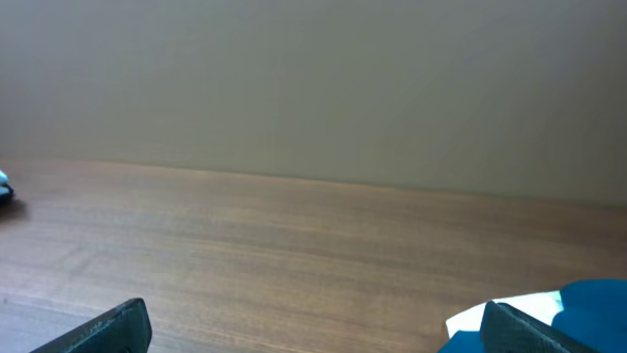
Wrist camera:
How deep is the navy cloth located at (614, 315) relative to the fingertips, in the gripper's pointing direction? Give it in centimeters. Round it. 16 cm
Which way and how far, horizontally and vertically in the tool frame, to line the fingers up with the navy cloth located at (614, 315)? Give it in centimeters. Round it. right by 26 cm, down by 16 cm
